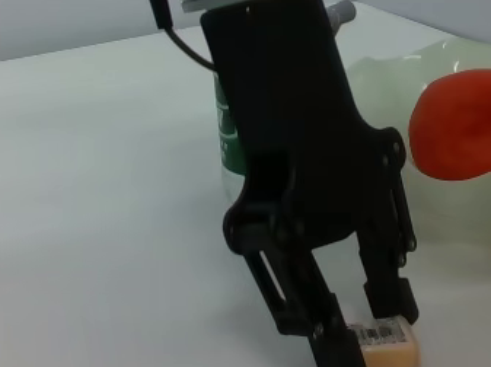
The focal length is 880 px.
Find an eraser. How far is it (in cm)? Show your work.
Position in the image: (388, 344)
Edges: (363, 353), (417, 341)
Span in pixels = √((417 - 363)² + (353 - 341)²) = 55 px
Actual span ≈ 2.3 cm
Depth = focal length · actual span / span in pixels = 880 · 2.3 / 55 = 36.8 cm
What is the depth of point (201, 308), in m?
0.413
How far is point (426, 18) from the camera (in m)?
0.848
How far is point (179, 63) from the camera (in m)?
0.792
